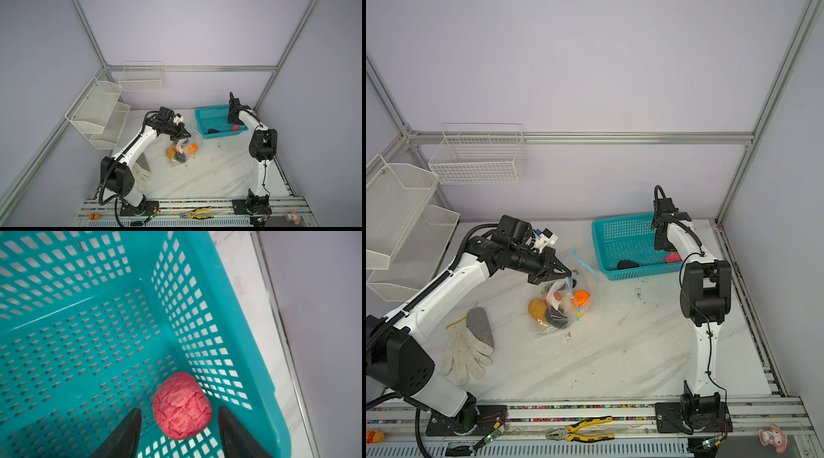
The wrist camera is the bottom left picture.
aligned with the teal basket at pixel (215, 289) within 0.04 metres?
no
Which one, up or down in the camera frame, makes the tool point straight at the pink food at pixel (182, 415)?
down
How far forward must the end effector still travel before its fingertips draw even with the teal basket at pixel (215, 289)? (Unit: metres)
0.04
If the hand keeps moving straight where it points, how far until the fingertips are level with the pink food at pixel (182, 415)? (Unit: metres)
0.02
